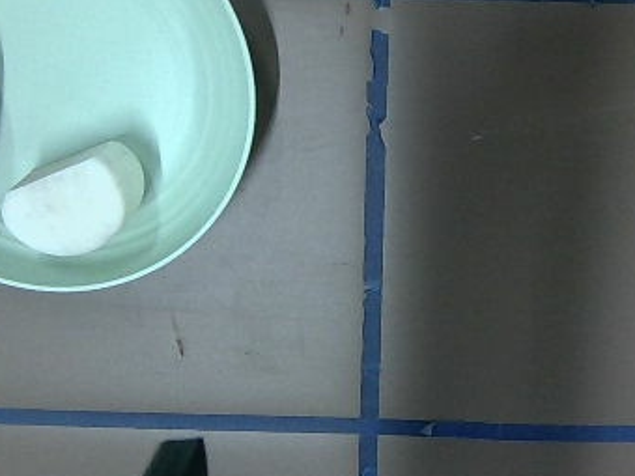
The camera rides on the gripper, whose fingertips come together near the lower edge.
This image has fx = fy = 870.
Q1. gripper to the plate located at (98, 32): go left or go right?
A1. Pretty sure it's left.

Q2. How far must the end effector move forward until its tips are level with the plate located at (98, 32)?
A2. Around 27.1 centimeters forward.

